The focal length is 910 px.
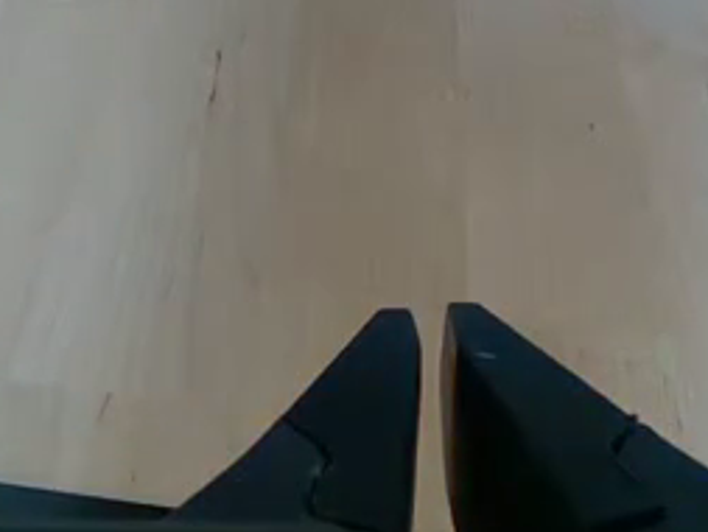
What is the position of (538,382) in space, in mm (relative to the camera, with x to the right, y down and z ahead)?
(17, 10, 82)

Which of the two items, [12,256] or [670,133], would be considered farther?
[670,133]

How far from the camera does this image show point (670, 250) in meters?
0.225

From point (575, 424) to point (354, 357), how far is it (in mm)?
23

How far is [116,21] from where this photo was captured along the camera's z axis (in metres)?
0.252

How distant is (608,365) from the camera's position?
0.664 feet

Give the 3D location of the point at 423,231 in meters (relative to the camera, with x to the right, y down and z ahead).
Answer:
(0.017, -0.009, 0.219)

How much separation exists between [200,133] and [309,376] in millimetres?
74

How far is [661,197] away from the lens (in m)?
0.236

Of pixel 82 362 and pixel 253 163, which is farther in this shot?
pixel 253 163

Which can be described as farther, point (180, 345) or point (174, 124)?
point (174, 124)

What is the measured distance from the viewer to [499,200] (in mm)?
228

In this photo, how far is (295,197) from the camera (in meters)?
0.221

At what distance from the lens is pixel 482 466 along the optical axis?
84 mm

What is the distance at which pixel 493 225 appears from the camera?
0.223 meters

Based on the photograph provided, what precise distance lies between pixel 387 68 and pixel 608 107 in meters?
0.064

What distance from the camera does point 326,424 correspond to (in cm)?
7.3

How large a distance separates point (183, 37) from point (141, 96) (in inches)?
1.05

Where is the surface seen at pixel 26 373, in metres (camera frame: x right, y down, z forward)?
(-0.066, 0.021, 0.183)

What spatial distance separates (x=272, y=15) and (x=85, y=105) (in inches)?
2.52

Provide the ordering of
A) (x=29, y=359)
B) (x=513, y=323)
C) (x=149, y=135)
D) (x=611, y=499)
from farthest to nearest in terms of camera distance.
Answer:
(x=149, y=135)
(x=513, y=323)
(x=29, y=359)
(x=611, y=499)

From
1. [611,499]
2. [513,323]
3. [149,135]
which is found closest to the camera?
[611,499]

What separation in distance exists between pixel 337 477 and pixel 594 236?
172 millimetres
